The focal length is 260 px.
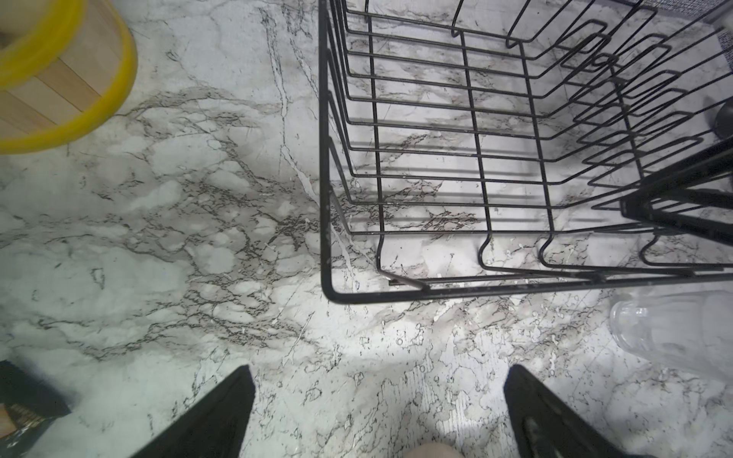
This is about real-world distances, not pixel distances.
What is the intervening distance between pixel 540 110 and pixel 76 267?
476 millimetres

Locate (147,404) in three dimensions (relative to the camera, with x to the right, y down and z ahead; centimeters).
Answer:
(-16.4, 11.5, 18.4)

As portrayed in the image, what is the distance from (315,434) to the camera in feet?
0.665

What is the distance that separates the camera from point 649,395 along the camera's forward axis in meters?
0.275

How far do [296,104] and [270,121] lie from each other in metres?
0.030

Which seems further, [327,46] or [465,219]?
[465,219]

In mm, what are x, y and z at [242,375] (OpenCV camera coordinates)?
(-49, 49, 94)

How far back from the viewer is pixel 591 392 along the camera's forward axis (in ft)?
0.857

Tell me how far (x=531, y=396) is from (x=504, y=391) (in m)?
0.025

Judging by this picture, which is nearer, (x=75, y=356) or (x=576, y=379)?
(x=75, y=356)

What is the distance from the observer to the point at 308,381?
20.9 cm

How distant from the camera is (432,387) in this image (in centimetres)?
22.9

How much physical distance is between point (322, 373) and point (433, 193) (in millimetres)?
190

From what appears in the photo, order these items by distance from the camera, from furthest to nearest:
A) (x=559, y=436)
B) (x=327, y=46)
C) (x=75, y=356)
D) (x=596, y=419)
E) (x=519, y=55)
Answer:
(x=519, y=55) → (x=596, y=419) → (x=75, y=356) → (x=327, y=46) → (x=559, y=436)

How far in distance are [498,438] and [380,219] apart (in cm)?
21.6

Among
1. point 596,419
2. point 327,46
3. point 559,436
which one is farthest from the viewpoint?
point 596,419

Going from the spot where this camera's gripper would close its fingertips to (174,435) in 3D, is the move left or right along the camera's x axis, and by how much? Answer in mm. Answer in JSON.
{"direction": "left", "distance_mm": 55}

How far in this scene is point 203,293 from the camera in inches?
8.08

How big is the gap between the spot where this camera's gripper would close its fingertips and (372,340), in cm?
13.6

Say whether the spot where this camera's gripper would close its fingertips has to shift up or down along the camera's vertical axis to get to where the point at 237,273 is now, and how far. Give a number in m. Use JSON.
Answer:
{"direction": "up", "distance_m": 0.019}

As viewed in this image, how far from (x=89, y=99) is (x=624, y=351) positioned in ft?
1.789

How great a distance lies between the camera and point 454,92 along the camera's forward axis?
296mm

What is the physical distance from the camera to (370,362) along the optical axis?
0.729 feet

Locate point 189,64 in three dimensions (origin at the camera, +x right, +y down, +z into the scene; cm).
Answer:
(-17.3, -14.9, 23.9)

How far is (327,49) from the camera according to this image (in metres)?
0.140

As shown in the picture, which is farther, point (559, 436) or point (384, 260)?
point (384, 260)

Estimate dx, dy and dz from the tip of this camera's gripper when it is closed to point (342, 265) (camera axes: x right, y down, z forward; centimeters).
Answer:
(-2.9, -2.3, 13.8)
